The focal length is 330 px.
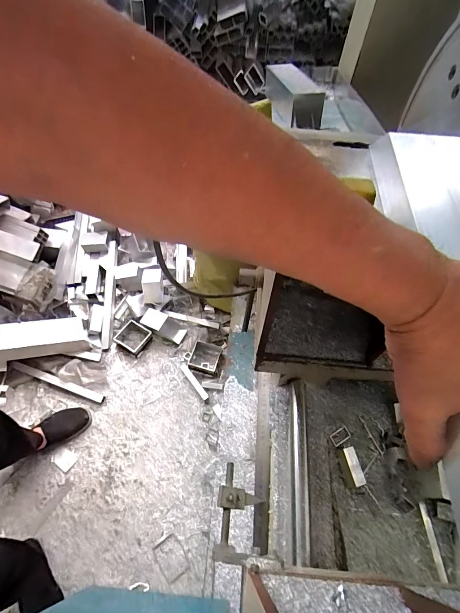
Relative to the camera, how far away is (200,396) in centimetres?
116.1

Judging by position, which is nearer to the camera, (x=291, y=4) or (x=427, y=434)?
(x=427, y=434)

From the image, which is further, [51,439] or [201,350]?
[201,350]

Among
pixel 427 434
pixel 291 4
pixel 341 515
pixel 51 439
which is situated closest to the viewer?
pixel 427 434

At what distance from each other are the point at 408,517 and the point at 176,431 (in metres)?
0.73

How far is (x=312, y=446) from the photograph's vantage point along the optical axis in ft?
1.87

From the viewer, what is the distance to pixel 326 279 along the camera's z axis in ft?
0.58

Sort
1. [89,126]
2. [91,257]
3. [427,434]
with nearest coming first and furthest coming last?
1. [89,126]
2. [427,434]
3. [91,257]

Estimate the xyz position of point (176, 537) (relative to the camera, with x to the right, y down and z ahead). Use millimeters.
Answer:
(-157, 680, 958)

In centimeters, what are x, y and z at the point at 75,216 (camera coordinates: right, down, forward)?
(-72.2, -42.2, 152.5)

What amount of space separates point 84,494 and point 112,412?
0.819 feet

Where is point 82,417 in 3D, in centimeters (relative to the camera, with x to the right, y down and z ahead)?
(-49.3, 37.0, 108.9)

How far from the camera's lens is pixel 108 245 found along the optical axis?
140.8 centimetres

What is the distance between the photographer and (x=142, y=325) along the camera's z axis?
1.26 metres

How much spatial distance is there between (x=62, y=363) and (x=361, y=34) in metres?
1.34

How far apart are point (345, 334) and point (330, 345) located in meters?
0.03

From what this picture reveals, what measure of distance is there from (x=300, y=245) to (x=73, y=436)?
3.836 feet

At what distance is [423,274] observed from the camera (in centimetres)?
17.3

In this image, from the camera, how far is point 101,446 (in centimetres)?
107.6

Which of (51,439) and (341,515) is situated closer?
(341,515)

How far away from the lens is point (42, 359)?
3.828 ft

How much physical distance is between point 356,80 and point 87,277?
118.7cm

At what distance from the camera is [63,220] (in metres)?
1.50
